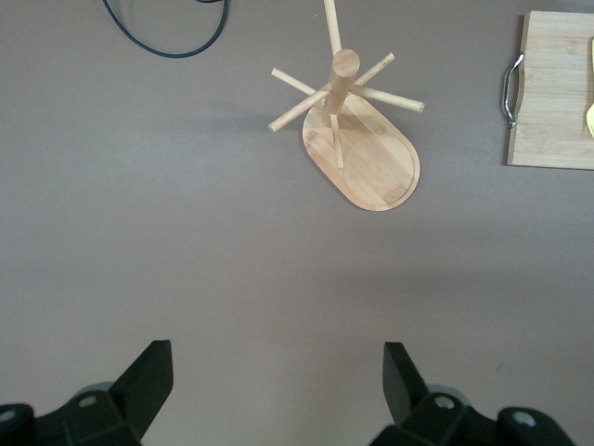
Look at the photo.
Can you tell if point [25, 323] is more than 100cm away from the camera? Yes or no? No.
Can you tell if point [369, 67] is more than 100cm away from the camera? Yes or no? No.
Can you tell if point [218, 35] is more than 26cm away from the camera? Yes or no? Yes.
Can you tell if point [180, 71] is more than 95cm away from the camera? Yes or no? No.
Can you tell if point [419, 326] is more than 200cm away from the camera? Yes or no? No.
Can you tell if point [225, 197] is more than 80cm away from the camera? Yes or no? No.
